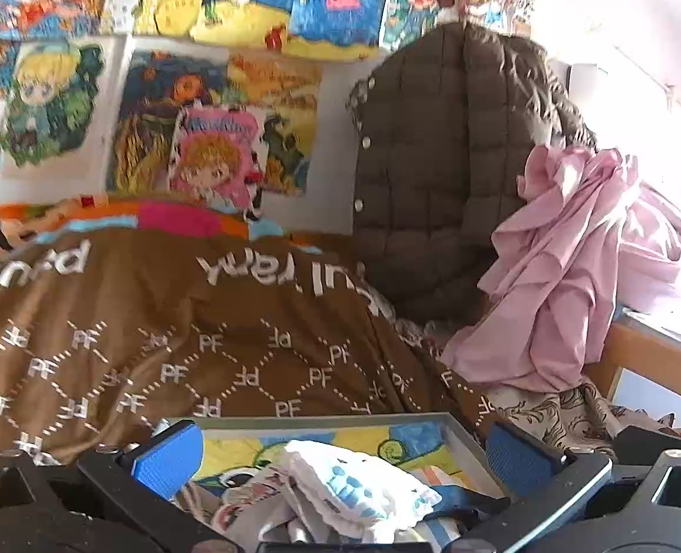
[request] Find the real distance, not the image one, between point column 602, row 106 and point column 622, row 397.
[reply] About 135.2 cm.
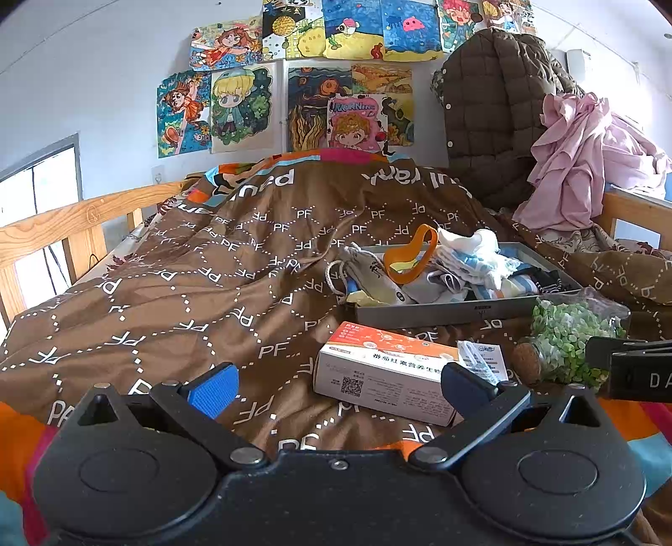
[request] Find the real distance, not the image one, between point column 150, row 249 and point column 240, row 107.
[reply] About 85.3 cm.
